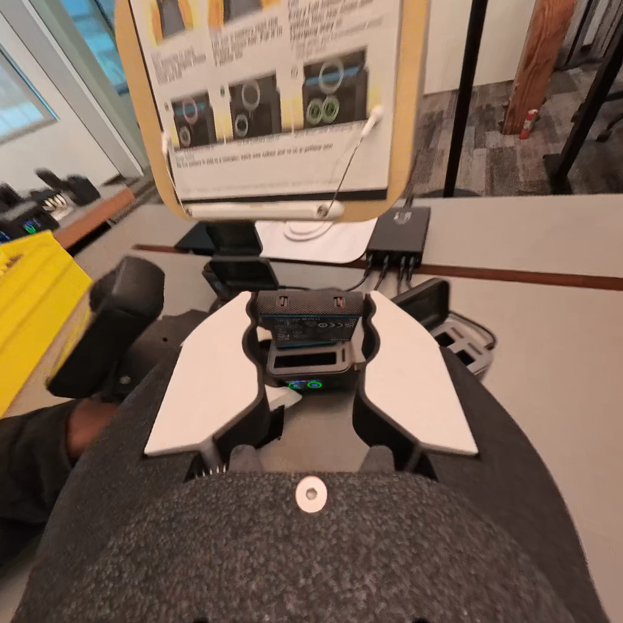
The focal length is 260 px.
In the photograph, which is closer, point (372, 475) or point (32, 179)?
point (372, 475)

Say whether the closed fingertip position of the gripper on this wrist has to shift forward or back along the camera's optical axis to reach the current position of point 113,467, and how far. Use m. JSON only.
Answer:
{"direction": "back", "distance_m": 0.087}

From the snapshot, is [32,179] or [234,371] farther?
[32,179]

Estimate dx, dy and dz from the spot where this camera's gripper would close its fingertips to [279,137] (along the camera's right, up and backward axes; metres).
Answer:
(-0.033, 0.170, -0.125)

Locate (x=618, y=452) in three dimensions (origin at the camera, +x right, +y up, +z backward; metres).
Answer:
(0.212, -0.097, -0.180)

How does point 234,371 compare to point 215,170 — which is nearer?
point 234,371

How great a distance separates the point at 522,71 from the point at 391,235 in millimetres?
2340

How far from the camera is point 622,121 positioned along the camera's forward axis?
1.734 metres

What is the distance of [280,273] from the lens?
15.42 inches

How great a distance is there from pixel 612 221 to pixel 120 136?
4731 mm

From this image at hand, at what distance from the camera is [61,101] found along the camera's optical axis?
3007 mm

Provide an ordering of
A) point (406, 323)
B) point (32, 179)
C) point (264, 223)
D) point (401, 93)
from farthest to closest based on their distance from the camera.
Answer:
1. point (32, 179)
2. point (264, 223)
3. point (401, 93)
4. point (406, 323)

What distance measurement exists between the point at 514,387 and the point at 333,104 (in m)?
0.295

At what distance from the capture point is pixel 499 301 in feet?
0.907

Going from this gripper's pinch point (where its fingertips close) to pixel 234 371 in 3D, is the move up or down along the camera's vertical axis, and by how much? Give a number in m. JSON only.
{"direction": "down", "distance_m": 0.027}

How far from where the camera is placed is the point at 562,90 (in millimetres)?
2263

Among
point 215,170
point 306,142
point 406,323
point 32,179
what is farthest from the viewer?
point 32,179

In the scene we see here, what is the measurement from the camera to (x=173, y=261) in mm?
488

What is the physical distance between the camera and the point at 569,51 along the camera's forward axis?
8.292ft

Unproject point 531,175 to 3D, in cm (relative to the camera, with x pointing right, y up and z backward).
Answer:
(132.9, 82.2, -158.2)

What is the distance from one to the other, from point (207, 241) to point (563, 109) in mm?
3006

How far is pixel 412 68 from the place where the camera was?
0.682 ft

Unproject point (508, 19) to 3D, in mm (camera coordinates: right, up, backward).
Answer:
(1794, 2652, -2375)

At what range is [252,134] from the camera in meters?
0.280

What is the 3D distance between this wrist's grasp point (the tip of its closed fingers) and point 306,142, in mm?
198

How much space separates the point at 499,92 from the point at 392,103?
138.27 inches

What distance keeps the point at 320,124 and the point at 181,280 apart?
325mm
